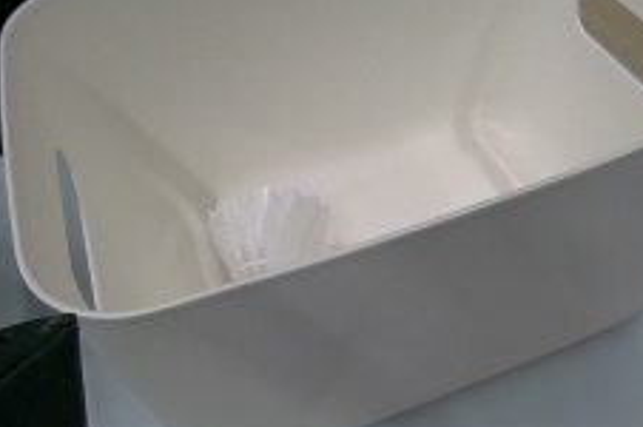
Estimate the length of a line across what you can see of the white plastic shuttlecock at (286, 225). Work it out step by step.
Physical size ≈ 6.6 cm
Edges: (216, 243), (329, 215)
Size in the image = √((329 − 216)² + (243 − 215)²) = 116 px
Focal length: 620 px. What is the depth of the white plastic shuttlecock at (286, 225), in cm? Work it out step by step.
Depth = focal length × physical size / size in the image = 620 × 6.6 / 116 = 35.3 cm
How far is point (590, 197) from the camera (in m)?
0.184
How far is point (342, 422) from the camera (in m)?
0.261
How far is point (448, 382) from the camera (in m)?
0.267
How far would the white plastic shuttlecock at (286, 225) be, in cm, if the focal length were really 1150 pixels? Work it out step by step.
Depth = focal length × physical size / size in the image = 1150 × 6.6 / 116 = 65.4 cm
